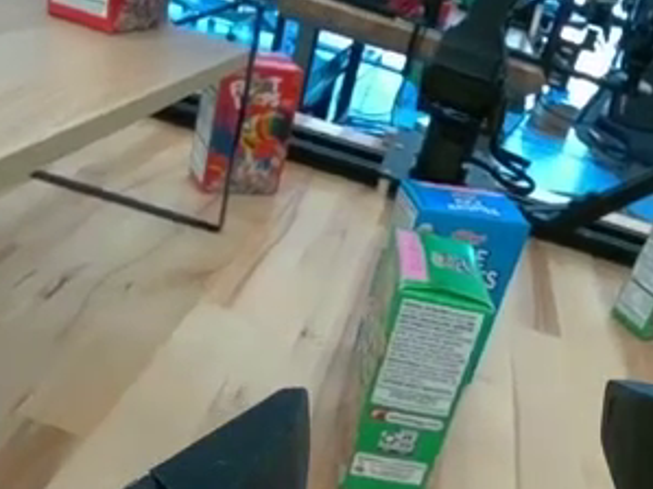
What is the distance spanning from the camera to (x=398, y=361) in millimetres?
312

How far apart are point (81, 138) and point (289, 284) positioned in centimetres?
25.1

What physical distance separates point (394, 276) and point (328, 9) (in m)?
1.79

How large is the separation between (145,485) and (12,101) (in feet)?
0.89

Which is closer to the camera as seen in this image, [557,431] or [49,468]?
[49,468]

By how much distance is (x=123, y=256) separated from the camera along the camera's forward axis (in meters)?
0.51

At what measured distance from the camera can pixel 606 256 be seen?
75.8 cm

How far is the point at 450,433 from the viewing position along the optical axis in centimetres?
41.6

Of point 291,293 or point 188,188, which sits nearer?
point 291,293

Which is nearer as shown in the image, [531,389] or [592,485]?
[592,485]

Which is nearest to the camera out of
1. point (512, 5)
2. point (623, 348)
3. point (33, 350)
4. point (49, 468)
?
point (49, 468)

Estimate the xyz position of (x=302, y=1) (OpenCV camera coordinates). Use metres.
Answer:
(-0.059, -0.663, 1.996)

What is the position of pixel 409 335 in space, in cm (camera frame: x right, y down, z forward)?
(3.7, 4.0, 30.7)

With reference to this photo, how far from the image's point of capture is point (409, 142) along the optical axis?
85.0 cm

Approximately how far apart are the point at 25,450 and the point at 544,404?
1.053ft

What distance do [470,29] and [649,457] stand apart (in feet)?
2.18

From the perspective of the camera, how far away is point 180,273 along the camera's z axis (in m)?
0.51

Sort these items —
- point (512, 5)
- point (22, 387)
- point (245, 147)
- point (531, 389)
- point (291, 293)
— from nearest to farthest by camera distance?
point (22, 387) → point (531, 389) → point (291, 293) → point (245, 147) → point (512, 5)

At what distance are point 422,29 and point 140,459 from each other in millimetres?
1792

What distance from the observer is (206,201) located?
63.3 cm

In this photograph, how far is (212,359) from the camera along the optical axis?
431 millimetres

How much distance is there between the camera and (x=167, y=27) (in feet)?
1.67

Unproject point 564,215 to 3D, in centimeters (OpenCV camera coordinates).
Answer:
(26.2, -3.2, 76.0)
